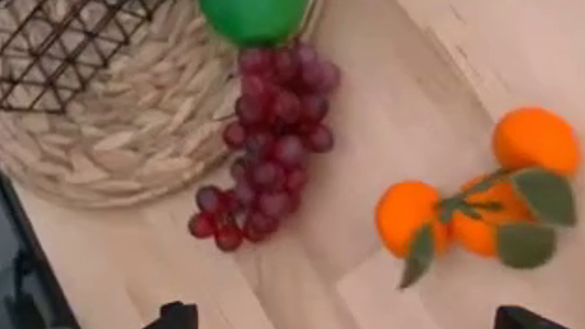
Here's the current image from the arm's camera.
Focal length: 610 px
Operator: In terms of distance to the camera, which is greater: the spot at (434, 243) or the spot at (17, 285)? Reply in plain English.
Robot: The spot at (17, 285) is further.
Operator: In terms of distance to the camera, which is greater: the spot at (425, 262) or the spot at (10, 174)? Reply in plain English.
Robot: The spot at (10, 174) is further.
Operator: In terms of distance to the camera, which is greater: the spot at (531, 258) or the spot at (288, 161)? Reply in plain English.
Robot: The spot at (288, 161) is further.
